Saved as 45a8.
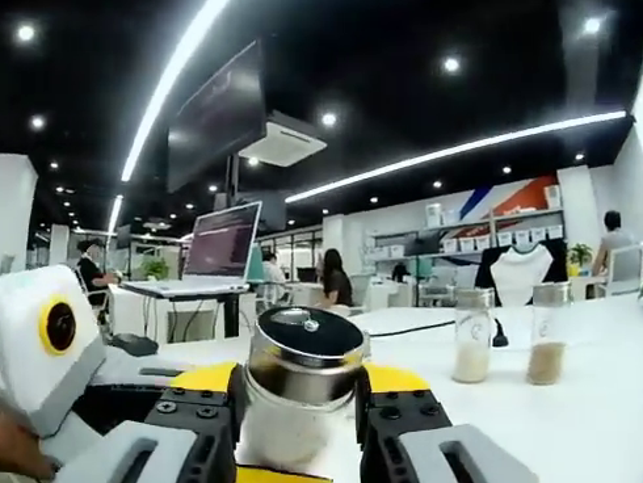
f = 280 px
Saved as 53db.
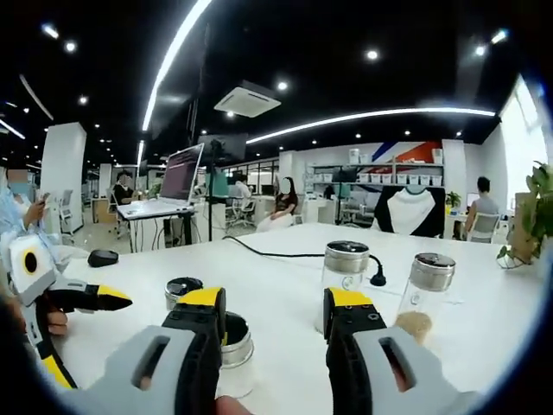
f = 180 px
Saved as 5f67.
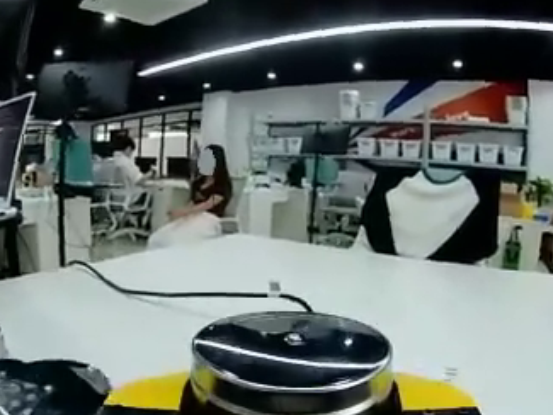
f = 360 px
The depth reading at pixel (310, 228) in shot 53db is 3 ft.
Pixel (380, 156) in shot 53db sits 14 ft from the camera.
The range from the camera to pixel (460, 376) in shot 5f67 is 1 ft.
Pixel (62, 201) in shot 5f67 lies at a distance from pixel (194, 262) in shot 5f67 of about 4 ft.
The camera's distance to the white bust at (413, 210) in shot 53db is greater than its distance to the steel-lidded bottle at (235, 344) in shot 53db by 2 ft.
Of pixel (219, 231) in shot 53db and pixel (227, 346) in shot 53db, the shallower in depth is pixel (227, 346) in shot 53db.
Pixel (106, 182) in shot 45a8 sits 13 ft from the camera.
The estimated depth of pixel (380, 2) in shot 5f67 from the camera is 11 ft.
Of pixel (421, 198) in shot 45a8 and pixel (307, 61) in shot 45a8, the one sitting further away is pixel (421, 198) in shot 45a8.
